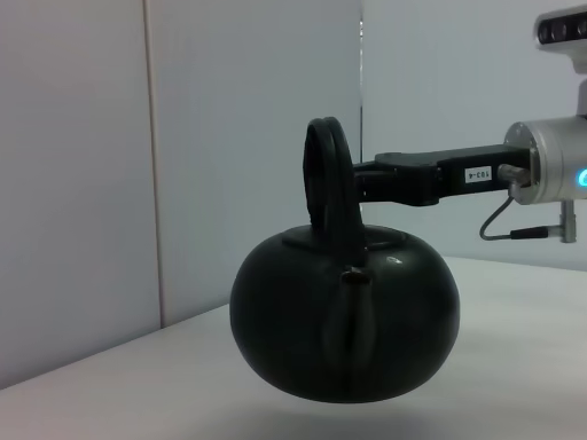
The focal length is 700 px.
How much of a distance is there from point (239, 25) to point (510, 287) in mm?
408

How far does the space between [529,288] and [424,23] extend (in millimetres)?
360

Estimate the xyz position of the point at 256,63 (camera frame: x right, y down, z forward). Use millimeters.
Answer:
(-40, -167, 748)

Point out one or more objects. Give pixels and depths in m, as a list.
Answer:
- teapot (343, 315): 0.323 m

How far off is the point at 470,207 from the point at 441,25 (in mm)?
234

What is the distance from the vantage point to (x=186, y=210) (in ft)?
2.230

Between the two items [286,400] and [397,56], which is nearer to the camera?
[286,400]

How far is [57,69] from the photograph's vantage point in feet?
1.798

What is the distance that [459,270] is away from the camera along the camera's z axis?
857mm

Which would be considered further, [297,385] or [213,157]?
[213,157]

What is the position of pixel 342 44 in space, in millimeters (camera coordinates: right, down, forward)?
(62, -225, 894)

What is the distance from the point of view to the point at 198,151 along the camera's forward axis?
27.06 inches

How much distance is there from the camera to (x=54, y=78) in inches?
21.49

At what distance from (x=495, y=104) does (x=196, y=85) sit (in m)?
0.389

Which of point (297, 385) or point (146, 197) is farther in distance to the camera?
point (146, 197)

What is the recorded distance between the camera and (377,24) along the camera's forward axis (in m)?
0.925

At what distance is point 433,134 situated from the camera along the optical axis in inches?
35.83

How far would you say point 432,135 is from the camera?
91.0 centimetres
